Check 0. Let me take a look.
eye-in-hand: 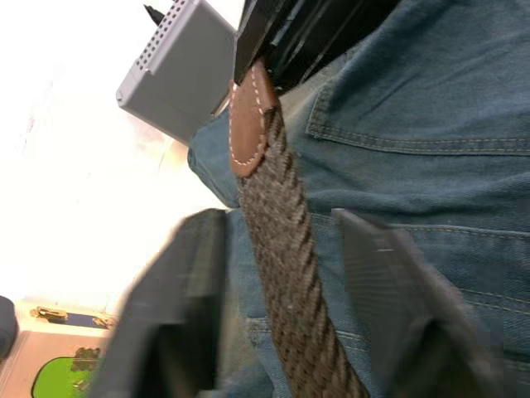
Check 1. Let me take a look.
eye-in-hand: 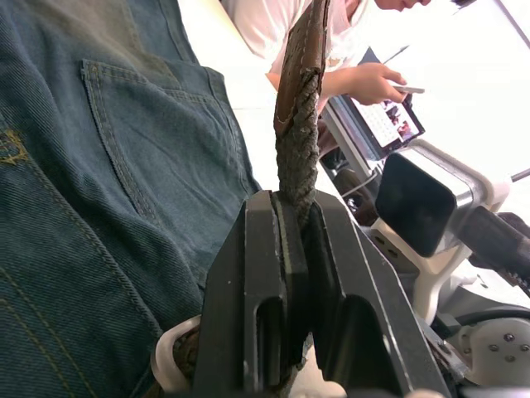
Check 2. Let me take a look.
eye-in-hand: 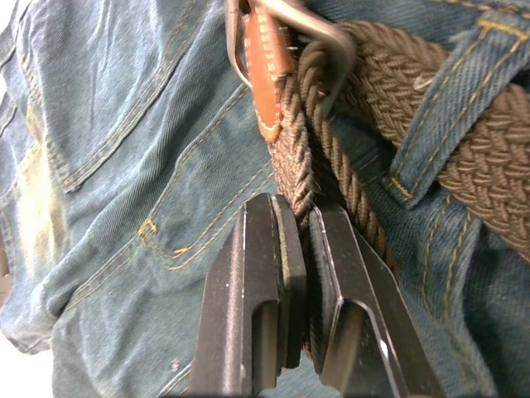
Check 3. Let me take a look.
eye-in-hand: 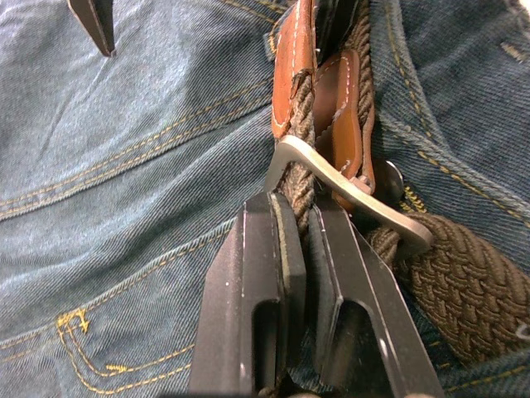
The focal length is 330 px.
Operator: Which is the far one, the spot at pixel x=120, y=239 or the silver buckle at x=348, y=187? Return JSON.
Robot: {"estimate": "spot at pixel x=120, y=239"}
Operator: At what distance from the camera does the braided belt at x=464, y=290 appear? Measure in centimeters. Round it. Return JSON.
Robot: {"estimate_cm": 7}
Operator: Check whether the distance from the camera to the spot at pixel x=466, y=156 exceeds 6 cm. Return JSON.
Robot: {"estimate": true}
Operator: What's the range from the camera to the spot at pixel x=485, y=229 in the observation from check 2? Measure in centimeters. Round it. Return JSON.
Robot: {"estimate_cm": 8}
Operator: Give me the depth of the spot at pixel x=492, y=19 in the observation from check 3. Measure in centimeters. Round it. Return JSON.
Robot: {"estimate_cm": 10}
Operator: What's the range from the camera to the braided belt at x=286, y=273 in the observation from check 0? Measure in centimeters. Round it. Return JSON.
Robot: {"estimate_cm": 8}
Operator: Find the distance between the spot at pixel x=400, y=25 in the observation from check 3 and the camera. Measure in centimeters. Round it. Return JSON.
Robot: {"estimate_cm": 10}
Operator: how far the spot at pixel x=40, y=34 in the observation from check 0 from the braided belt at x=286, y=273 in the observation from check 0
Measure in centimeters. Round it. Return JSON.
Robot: {"estimate_cm": 62}
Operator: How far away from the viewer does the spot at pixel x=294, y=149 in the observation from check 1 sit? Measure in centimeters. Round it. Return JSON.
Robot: {"estimate_cm": 8}
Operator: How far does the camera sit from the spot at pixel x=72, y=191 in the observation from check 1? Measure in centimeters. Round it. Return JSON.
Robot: {"estimate_cm": 15}
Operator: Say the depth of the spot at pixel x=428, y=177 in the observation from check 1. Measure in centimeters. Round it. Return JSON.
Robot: {"estimate_cm": 13}
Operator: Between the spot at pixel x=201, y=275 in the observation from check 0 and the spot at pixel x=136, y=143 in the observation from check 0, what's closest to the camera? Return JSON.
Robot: {"estimate": "spot at pixel x=201, y=275 in the observation from check 0"}
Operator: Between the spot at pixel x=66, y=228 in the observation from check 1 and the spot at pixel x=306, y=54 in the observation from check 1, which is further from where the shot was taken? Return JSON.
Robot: {"estimate": "spot at pixel x=66, y=228 in the observation from check 1"}
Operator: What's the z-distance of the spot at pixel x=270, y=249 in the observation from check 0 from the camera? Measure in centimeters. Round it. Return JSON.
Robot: {"estimate_cm": 9}
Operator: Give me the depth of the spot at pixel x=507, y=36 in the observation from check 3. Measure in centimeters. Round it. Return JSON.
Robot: {"estimate_cm": 9}
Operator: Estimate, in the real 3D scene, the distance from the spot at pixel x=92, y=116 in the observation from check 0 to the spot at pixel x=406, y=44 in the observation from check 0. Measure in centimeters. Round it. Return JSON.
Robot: {"estimate_cm": 50}
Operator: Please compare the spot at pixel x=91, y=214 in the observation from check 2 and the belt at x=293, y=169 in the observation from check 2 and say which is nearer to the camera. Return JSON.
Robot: {"estimate": "belt at x=293, y=169 in the observation from check 2"}
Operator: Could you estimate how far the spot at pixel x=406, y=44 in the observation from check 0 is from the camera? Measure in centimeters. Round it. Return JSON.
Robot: {"estimate_cm": 25}
